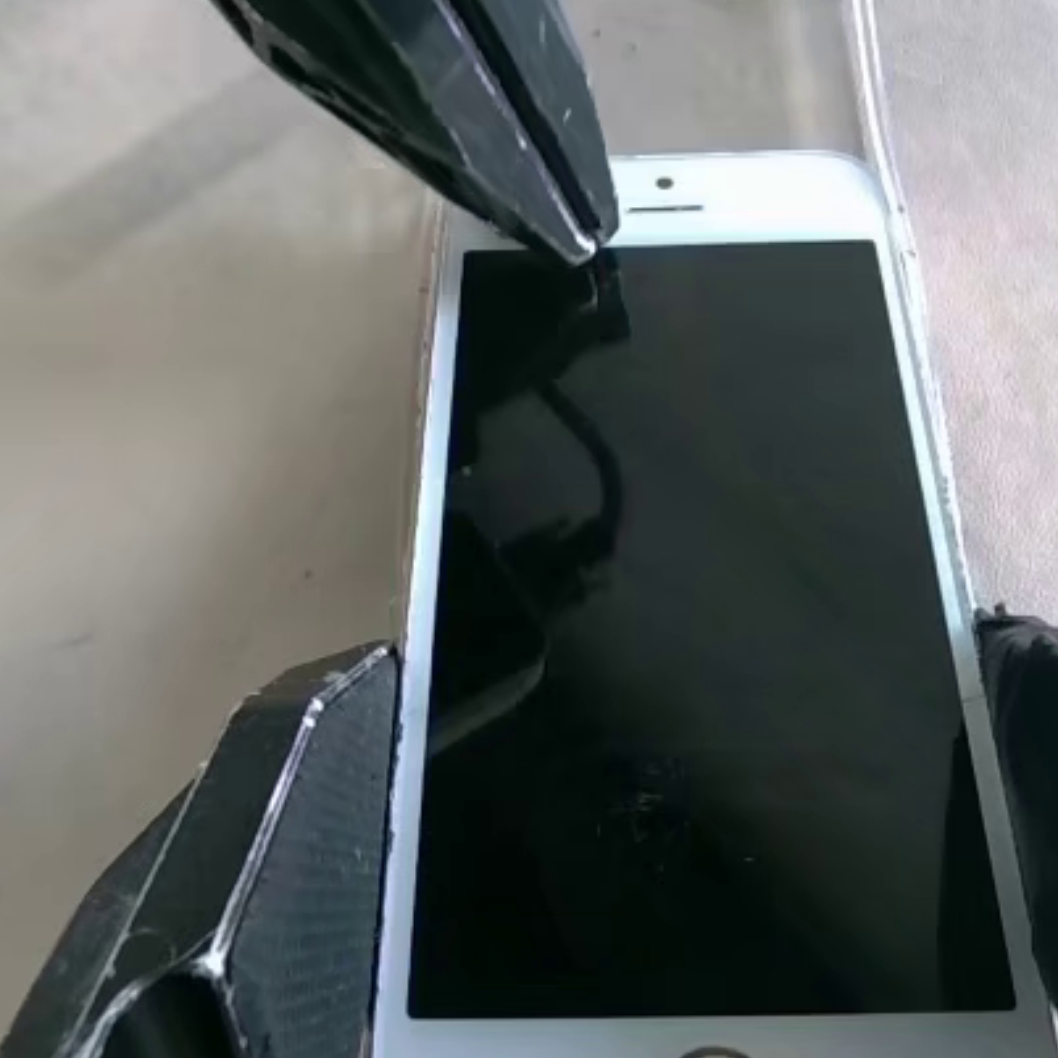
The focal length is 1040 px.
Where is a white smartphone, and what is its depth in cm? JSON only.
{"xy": [709, 964], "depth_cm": 8.6}
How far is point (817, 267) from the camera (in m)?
0.125
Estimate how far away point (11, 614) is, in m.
0.128
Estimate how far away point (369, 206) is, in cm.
14.9
